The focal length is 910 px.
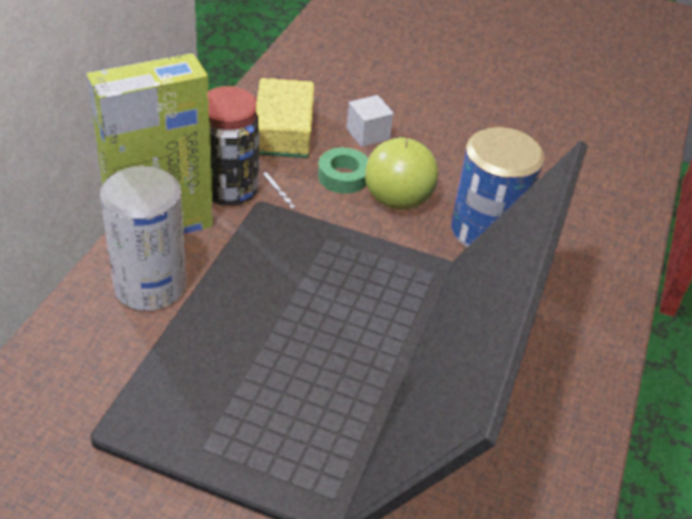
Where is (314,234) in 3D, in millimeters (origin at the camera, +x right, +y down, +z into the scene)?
(-31, -25, 903)

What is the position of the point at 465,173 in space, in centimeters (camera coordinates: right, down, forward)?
(11.6, -8.3, 87.5)

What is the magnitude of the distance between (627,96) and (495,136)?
0.352 m

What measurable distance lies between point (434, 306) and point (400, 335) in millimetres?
49

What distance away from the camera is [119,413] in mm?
737

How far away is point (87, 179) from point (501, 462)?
0.996 meters

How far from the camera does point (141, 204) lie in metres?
0.752

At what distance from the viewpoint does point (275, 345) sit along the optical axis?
2.618ft

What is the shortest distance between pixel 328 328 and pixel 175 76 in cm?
25.9

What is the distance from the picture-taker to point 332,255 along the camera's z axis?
884 mm

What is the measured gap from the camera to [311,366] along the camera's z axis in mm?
784

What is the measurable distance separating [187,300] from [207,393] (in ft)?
0.348

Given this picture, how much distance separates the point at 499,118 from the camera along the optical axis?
1089mm

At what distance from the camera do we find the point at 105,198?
0.756 m

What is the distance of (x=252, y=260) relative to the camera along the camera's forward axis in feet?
2.858

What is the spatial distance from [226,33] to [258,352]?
2126 mm

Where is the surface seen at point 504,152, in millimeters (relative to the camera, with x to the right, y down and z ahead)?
(151, -102, 861)

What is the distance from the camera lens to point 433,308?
84.4cm
